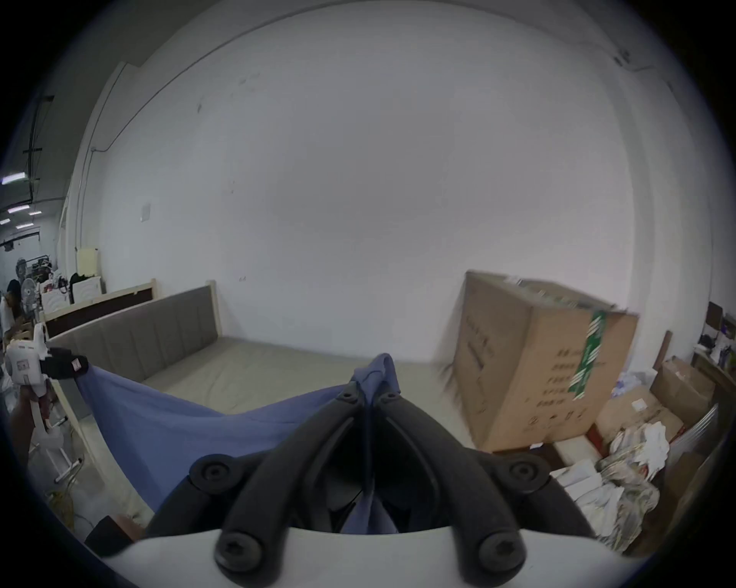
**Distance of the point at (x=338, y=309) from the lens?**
45.1 inches.

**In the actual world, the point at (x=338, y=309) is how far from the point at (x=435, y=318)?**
20.1 inches.

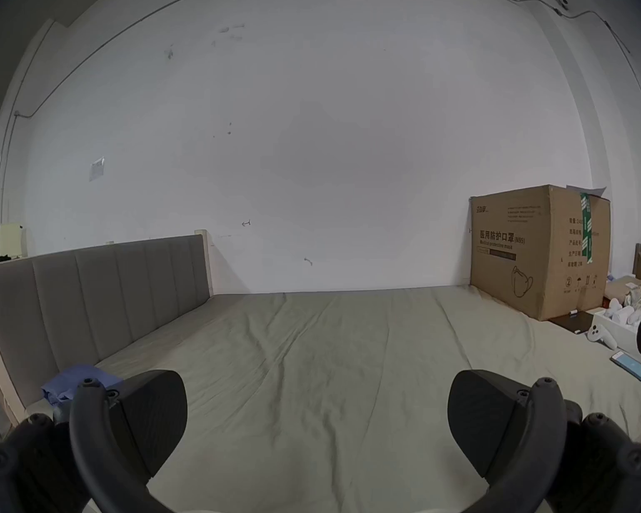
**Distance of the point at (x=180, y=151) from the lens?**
48.0 inches.

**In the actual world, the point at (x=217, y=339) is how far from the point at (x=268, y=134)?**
42.1 inches.

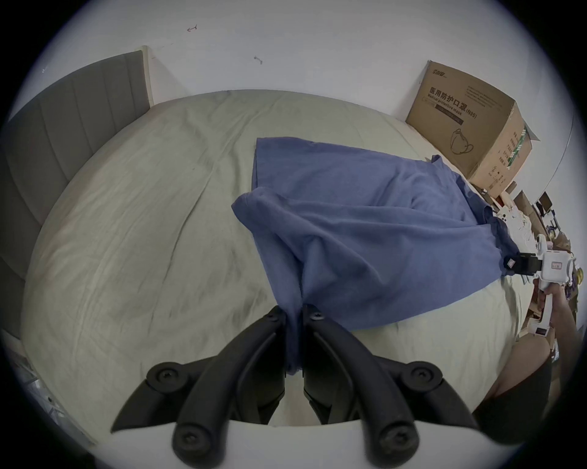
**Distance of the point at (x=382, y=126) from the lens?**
20.9 inches.

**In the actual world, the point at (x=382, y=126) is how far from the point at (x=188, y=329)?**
30.7 inches.

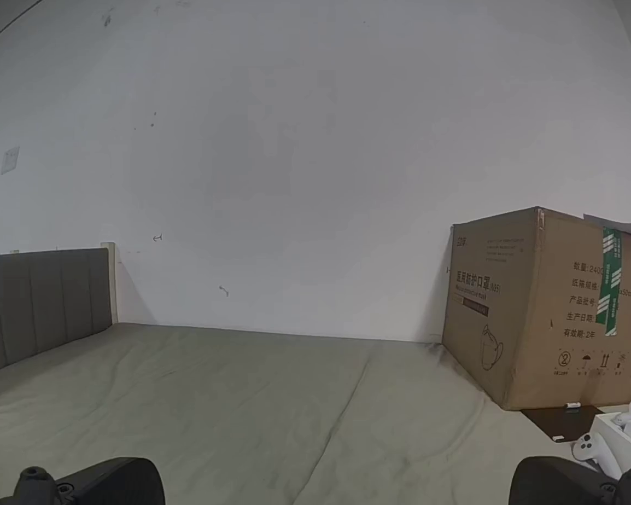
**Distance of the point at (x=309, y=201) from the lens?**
49.3 inches.

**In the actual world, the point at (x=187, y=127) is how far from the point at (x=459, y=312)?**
54.5 inches.

